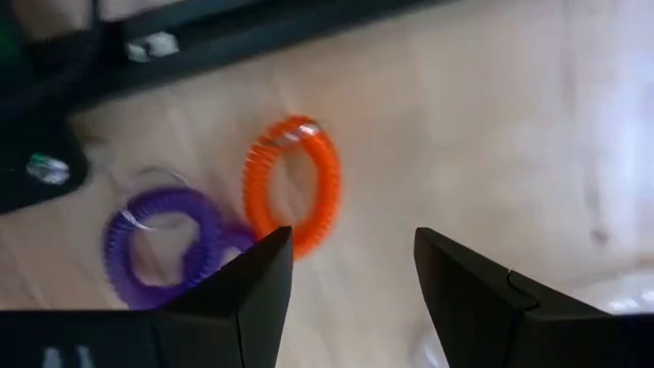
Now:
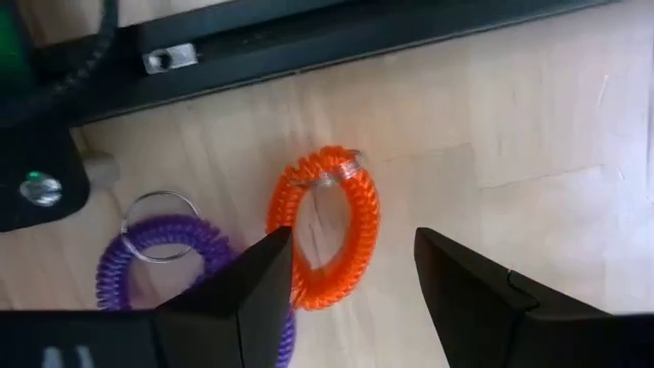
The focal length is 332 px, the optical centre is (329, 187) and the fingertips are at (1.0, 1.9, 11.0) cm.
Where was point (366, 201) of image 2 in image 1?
[331, 165]
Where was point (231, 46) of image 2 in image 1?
[206, 33]
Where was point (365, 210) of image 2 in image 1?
[330, 173]
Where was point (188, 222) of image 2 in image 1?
[181, 193]
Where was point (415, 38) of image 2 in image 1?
[362, 15]
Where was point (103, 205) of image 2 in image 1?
[101, 182]
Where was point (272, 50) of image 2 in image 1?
[243, 35]
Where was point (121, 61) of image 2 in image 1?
[110, 52]
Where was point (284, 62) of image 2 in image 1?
[253, 46]
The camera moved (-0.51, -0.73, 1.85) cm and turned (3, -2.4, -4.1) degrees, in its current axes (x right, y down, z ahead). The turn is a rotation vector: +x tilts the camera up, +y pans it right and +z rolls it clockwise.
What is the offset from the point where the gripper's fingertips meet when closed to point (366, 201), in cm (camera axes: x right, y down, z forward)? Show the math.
In image 1: (331, 165)
Lens distortion: small
Without the rotation = (331, 165) rotated by (-3, 2.4, 4.1) degrees = (346, 183)
Shift in x = 346 - 366 = -20 px
Pixels from centre = 346 - 329 = 17 px
Depth = (focal length * move right - pixels from centre * move ahead) / shift = (332 * (-0.51) - 17 * 1.85) / (-20) = (-169.32 - 31.45) / (-20) = -200.77 / (-20) = 10.0 cm
Right of the camera = (x - centre x) * depth / focal length = (366 - 329) * 10.0 / 332 = 1.1 cm
Down from the camera = (y - centre y) * depth / focal length = (201 - 187) * 10.0 / 332 = 0.4 cm
Offset = (right, down, depth) - fingertips = (1.1, 0.4, 10.0) - (1.0, 1.9, 11.0) = (0.1, -1.5, -1.0) cm
Between the fingers? maybe
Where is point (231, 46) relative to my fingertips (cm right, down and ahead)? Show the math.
In image 1: (206, 33)
Lens distortion: small
Without the rotation = (206, 33) rotated by (-3, 2.4, 4.1) degrees = (234, 48)
Shift in x = 234 - 231 = 3 px, too small to triangulate
Estimated depth ≈ 9.3 cm
Right of the camera = (x - centre x) * depth / focal length = (231 - 329) * 9.3 / 332 = -2.7 cm
Down from the camera = (y - centre y) * depth / focal length = (46 - 187) * 9.3 / 332 = -3.9 cm
Offset = (right, down, depth) - fingertips = (-2.7, -3.9, 9.3) - (1.0, 1.9, 11.0) = (-3.7, -5.8, -1.7) cm
Between the fingers? no
